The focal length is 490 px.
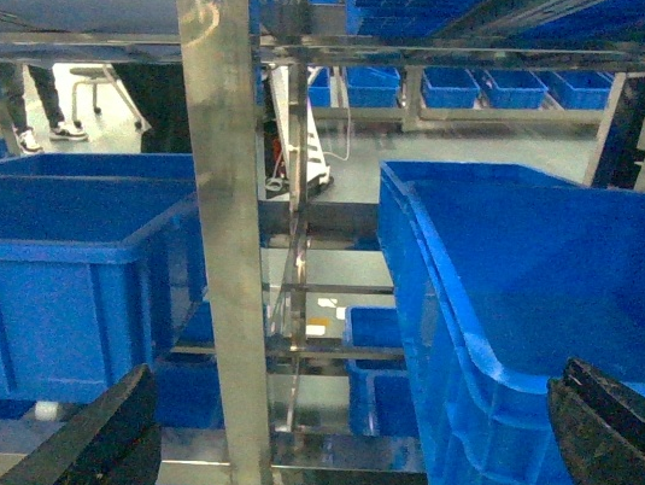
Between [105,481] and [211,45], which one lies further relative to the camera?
[211,45]

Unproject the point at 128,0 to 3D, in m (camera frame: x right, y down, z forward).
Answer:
(-0.134, -0.167, 0.337)

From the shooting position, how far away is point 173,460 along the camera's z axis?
431mm

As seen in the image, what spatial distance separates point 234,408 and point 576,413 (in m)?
0.339

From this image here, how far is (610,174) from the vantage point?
37.45 inches

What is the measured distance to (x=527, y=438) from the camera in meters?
0.280

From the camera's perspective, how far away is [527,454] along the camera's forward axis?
0.937 ft

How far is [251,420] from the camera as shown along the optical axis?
400 millimetres

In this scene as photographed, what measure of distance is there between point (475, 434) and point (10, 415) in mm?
485

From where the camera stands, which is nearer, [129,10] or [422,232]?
[129,10]

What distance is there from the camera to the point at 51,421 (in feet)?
1.532

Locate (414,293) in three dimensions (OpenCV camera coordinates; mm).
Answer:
(95, 53, 505)

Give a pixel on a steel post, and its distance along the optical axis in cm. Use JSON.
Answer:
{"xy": [227, 262], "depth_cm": 32.8}

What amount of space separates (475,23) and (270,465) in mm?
446

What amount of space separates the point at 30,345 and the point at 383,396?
2.190 feet

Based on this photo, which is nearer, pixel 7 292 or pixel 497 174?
pixel 7 292

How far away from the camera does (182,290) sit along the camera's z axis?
594 millimetres

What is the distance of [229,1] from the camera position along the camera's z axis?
0.263 meters
